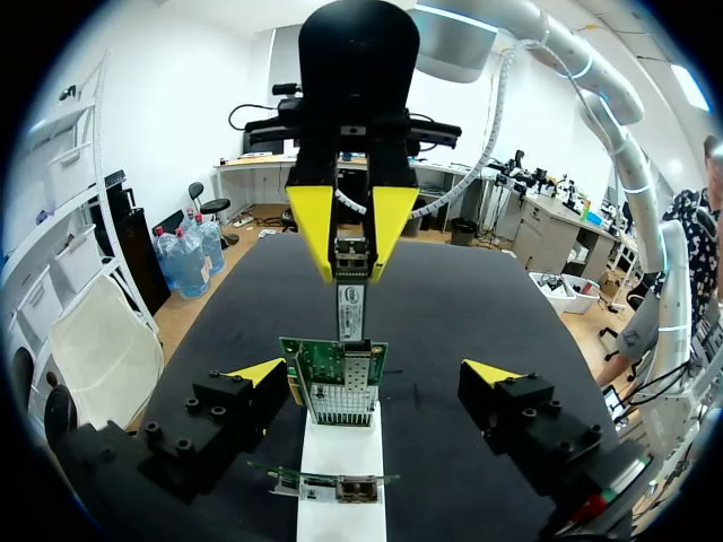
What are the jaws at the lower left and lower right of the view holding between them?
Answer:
Nothing, they are open
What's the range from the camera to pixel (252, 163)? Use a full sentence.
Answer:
Pixel (252, 163) lies at roughly 2.03 metres from the camera.
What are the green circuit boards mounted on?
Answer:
A white strip-like stand
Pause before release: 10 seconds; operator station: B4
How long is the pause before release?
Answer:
10 seconds
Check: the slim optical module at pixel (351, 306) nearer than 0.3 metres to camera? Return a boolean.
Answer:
true
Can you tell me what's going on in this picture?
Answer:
In a cluttered lab, a yellow-fingered gripper holds a slim metal module above a green circuit board on a dark table, with another pair of jaws open in the foreground.
